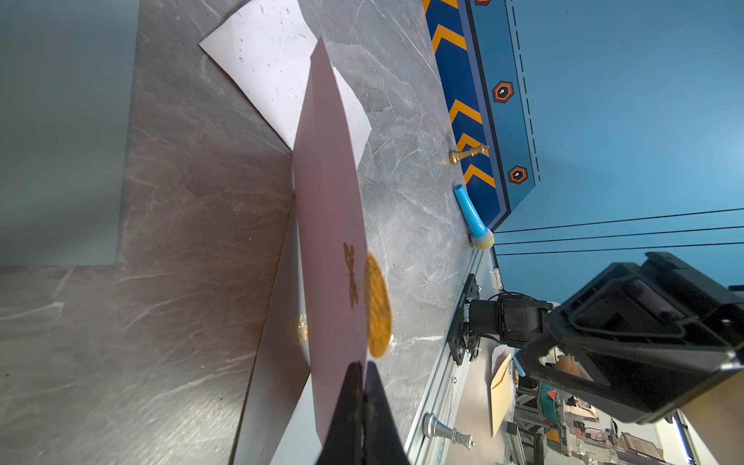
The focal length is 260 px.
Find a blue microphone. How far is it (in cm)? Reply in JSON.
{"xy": [473, 217], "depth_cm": 59.8}
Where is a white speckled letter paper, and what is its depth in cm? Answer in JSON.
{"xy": [266, 60], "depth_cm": 22.7}
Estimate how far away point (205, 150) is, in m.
0.18
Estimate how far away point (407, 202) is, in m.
0.41
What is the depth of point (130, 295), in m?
0.14
